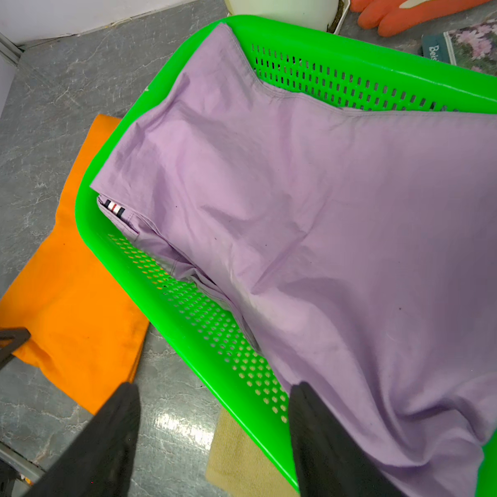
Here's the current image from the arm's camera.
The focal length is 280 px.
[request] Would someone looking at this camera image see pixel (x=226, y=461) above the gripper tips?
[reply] no
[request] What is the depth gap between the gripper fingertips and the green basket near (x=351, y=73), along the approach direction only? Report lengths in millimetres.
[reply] 215
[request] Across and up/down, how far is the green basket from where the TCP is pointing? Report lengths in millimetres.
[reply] right 122, up 104
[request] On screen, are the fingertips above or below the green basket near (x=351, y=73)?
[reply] below
